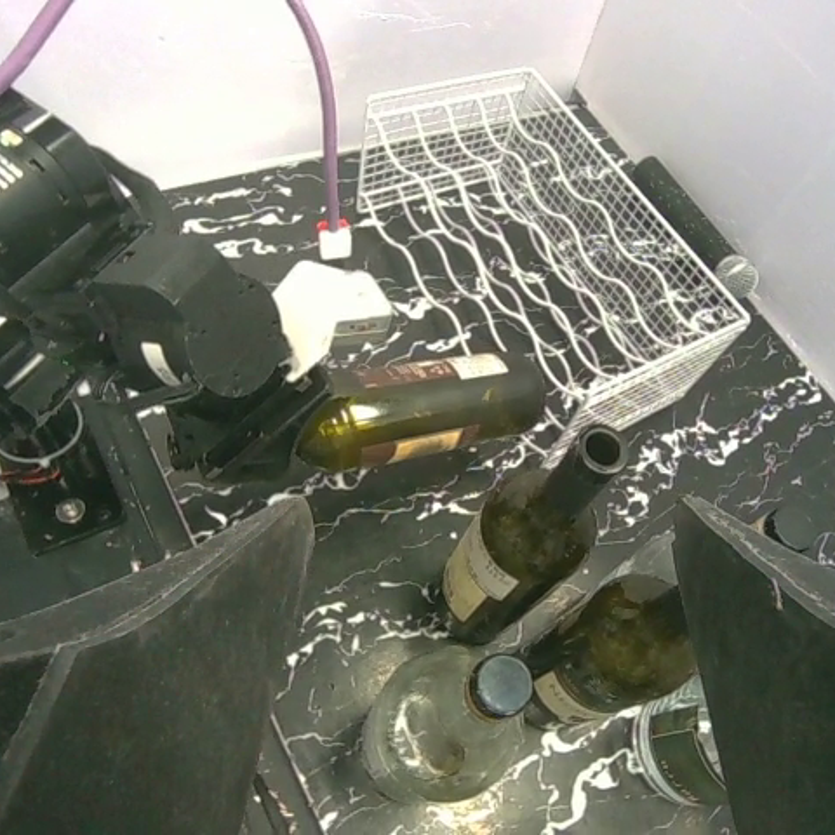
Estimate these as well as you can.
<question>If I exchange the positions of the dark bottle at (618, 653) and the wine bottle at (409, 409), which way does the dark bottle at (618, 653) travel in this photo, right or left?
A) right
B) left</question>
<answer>B)</answer>
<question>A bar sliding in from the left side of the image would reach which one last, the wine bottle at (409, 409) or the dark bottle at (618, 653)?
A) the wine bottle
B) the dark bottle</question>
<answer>B)</answer>
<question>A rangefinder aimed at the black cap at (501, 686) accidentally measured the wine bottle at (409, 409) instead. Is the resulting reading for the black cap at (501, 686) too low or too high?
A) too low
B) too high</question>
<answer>B)</answer>
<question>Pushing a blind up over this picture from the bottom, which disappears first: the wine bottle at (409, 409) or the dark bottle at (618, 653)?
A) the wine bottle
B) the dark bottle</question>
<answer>B)</answer>
